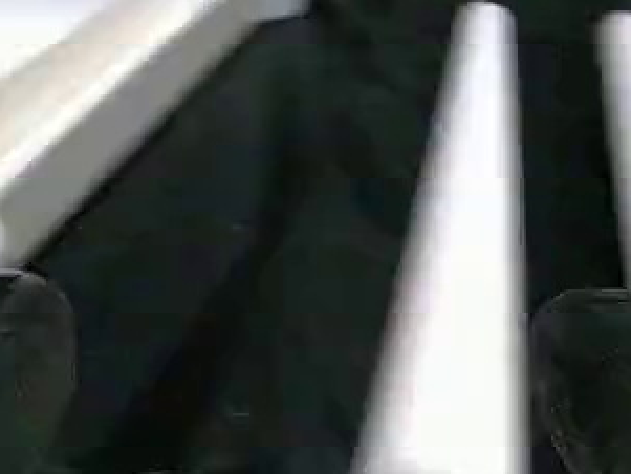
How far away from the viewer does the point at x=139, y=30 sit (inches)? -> It's 15.5in away.
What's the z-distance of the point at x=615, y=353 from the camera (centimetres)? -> It's roughly 8.2cm from the lens.
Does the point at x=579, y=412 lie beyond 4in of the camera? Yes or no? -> no
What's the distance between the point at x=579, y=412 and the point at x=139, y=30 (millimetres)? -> Just about 347mm.
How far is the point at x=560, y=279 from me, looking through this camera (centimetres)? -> It's 26.4cm away.
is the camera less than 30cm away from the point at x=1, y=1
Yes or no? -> no
